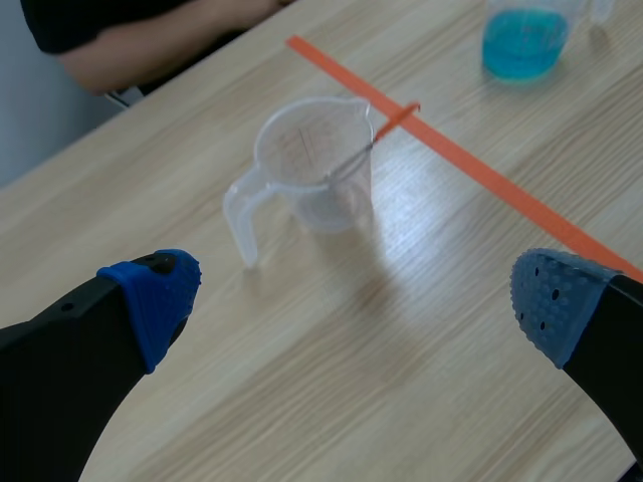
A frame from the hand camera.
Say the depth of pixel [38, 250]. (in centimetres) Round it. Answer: 42 cm.
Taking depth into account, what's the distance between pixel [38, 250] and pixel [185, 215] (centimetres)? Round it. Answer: 17 cm.
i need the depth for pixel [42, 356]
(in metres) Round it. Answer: 0.06 m.
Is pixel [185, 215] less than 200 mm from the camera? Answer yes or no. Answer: No.
